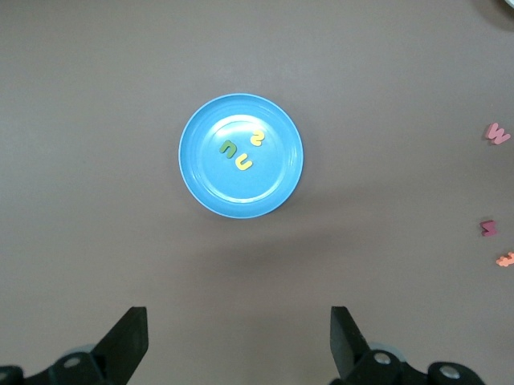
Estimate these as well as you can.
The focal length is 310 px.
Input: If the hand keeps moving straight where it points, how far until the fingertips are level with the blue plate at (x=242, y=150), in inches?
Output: Around 13.9 in forward.
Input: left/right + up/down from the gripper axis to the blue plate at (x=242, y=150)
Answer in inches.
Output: Move the gripper 0.7 in left and 4.2 in up.
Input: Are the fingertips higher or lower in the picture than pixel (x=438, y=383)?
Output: In the picture, the fingertips appear higher than pixel (x=438, y=383).
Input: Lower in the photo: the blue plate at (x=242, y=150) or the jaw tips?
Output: In the photo, the jaw tips appear lower than the blue plate at (x=242, y=150).
